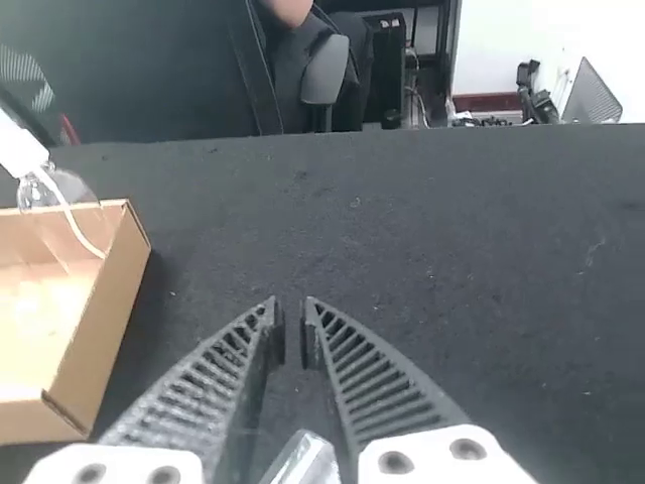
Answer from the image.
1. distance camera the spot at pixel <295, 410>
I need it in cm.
24.8 cm.
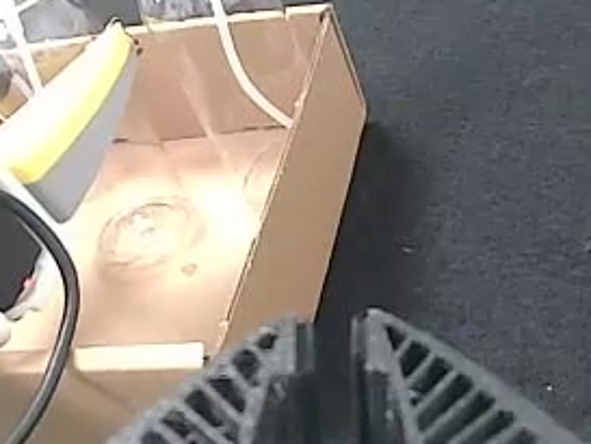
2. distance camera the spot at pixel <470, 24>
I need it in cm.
39.3 cm.
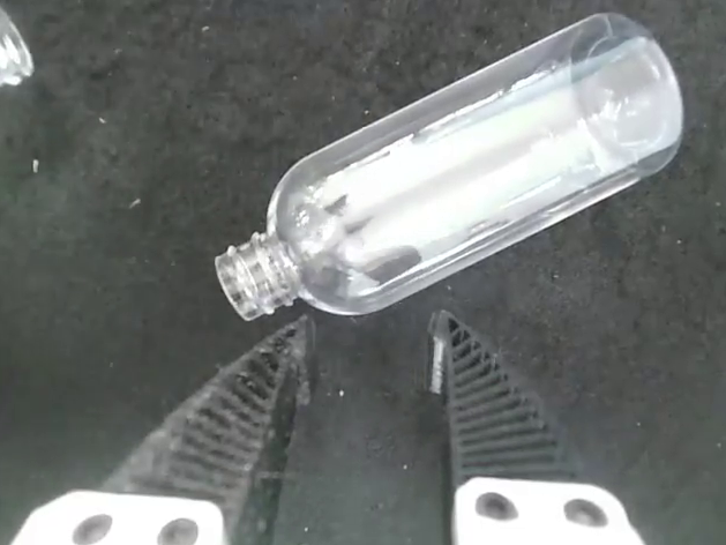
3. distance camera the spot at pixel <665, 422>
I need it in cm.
16.0 cm.
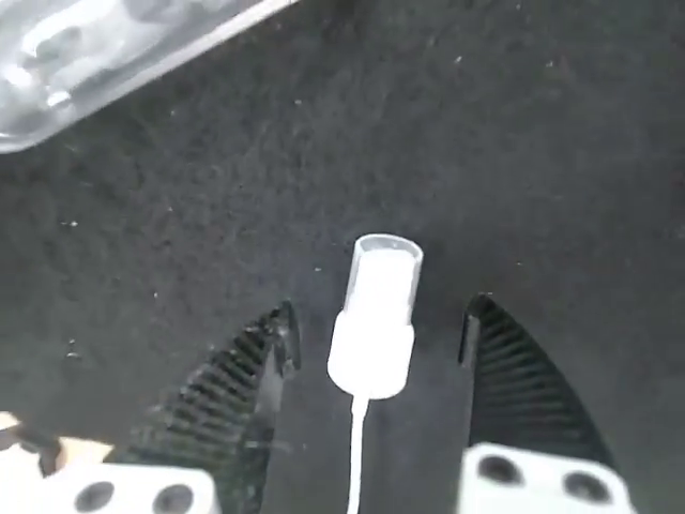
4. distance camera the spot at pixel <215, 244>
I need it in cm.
13.9 cm.
